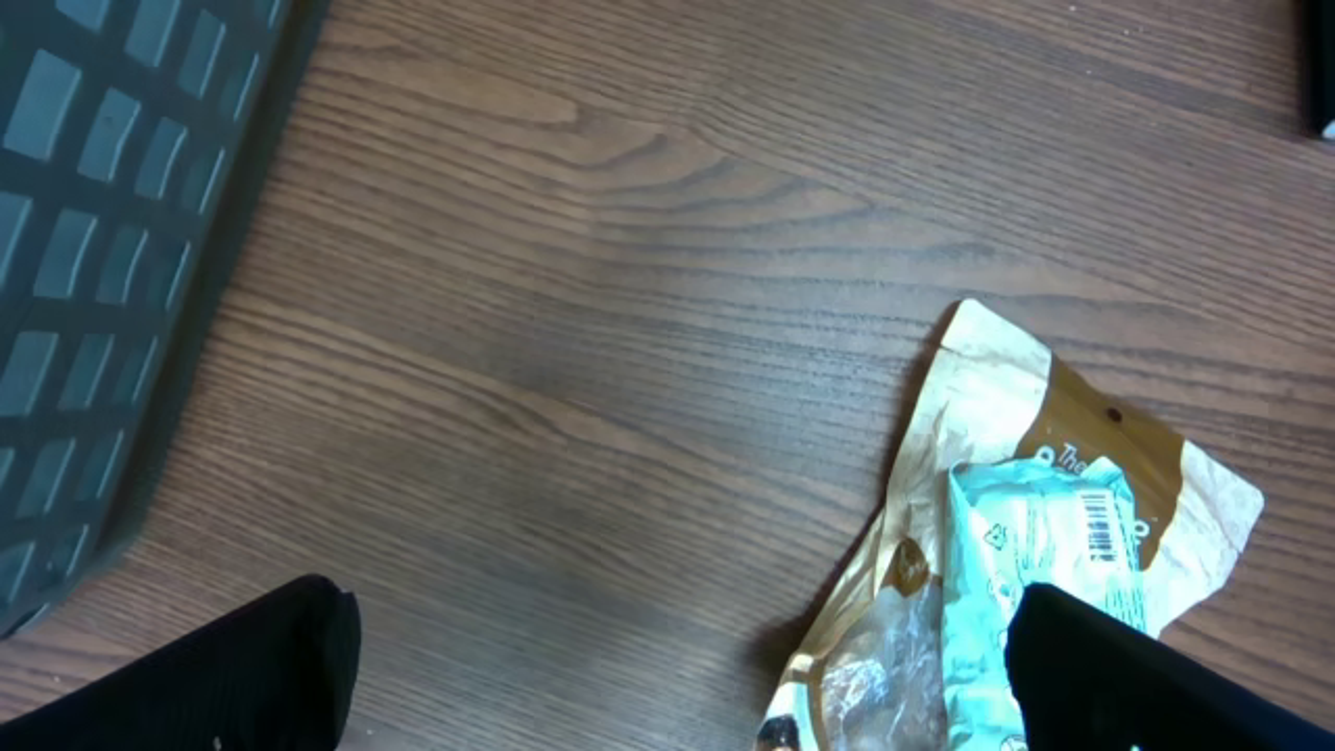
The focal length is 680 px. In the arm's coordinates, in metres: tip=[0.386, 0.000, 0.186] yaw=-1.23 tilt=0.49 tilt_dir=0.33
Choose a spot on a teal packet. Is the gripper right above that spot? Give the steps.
Teal packet: at (1039, 522)
Spot straight below the gripper: (665, 471)
Error right in the picture ≈ 0.133 m
Error up in the picture ≈ -0.012 m
Picture right, in the arm's axes = (cos(yaw), sin(yaw)) = (cos(-1.23), sin(-1.23)) = (0.334, -0.942)
Picture up, in the arm's axes = (-sin(yaw), cos(yaw)) = (0.942, 0.334)
Move = error right × picture right + error up × picture up = 0.133 × (0.334, -0.942) + (-0.012) × (0.942, 0.334) = (0.033, -0.129) m
Goal = tip + move = (0.386, 0.000) + (0.033, -0.129) = (0.419, -0.129) m
Distance to move = √(0.033² + (-0.129)²) = 0.133 m
Lined up (within 0.02 m)? 0.133 ≥ 0.02, so no
